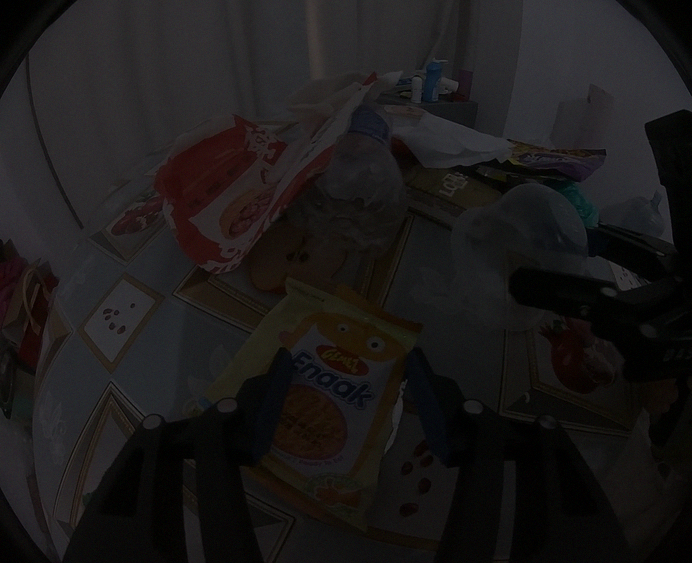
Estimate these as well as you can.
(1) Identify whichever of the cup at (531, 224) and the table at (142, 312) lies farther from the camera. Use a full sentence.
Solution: As for the cup at (531, 224) and the table at (142, 312), the farther away is the table.
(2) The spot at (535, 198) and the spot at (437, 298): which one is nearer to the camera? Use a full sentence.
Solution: Looking at the spot at (535, 198) and the spot at (437, 298), what sits nearer the lens is the spot at (535, 198).
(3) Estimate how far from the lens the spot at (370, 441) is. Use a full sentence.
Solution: The spot at (370, 441) lies at roughly 99 millimetres from the camera.
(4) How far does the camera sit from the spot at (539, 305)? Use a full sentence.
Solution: In camera coordinates, the spot at (539, 305) has a depth of 98 millimetres.
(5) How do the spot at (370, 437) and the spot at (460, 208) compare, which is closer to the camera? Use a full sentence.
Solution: From the camera's viewpoint, the closer of the spot at (370, 437) and the spot at (460, 208) is the spot at (370, 437).
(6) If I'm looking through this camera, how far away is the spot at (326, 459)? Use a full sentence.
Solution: The photo places the spot at (326, 459) at a depth of 93 millimetres.
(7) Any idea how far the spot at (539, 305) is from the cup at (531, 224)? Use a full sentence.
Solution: The Euclidean distance from the spot at (539, 305) to the cup at (531, 224) measures 39 millimetres.
